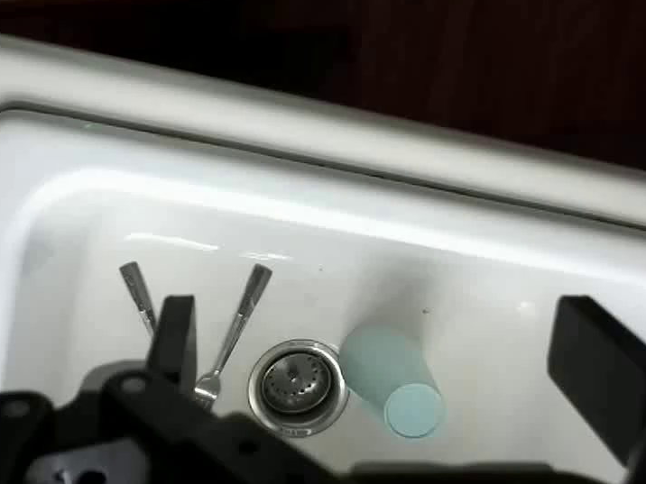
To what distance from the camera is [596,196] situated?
0.557 m

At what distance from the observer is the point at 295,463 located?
3.52 inches

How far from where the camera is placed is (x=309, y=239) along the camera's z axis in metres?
0.718

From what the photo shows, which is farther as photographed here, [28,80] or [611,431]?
[28,80]

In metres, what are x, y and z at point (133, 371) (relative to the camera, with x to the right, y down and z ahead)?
(-0.034, 0.023, 0.116)

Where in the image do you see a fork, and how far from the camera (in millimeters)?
[235,332], 715 millimeters

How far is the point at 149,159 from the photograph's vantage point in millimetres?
481

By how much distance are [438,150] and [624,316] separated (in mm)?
230

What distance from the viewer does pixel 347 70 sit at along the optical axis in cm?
148.0

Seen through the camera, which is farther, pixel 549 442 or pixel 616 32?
pixel 616 32

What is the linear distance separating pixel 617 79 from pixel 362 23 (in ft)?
2.009

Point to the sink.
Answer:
(229,179)

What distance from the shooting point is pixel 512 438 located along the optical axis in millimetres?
808

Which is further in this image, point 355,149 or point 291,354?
point 291,354

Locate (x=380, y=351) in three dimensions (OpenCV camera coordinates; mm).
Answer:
(59, 116, 712)

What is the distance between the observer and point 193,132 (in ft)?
1.639

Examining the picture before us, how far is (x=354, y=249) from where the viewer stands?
2.403 feet

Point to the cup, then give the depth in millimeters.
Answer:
(386,373), 668 millimeters

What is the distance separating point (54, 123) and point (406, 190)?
0.883 feet

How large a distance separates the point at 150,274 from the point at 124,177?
0.221 metres
